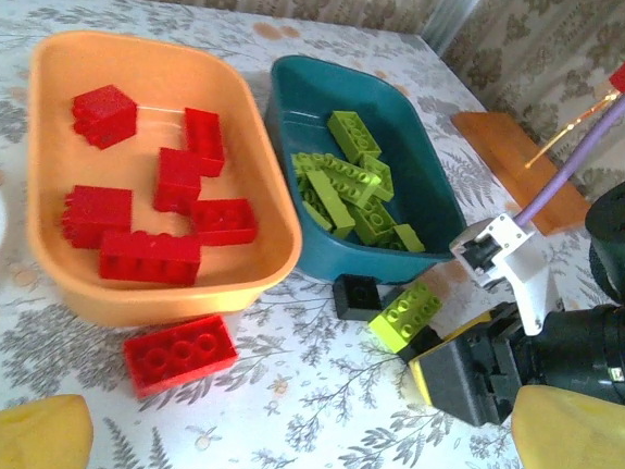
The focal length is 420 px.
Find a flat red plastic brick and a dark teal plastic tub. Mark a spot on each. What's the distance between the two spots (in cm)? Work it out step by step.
Flat red plastic brick: pixel (180, 355), depth ≈ 26.3 cm
Dark teal plastic tub: pixel (280, 115), depth ≈ 35.9 cm
Gap across the image ≈ 19.0 cm
Depth gap = 35.9 − 26.3 = 9.6 cm
Total distance = √(gap across the image² + depth gap²) = √(19.0² + 9.6²) = 21.3 cm
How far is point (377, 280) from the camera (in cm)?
35.8
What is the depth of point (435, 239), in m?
0.39
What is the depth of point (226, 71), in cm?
37.3
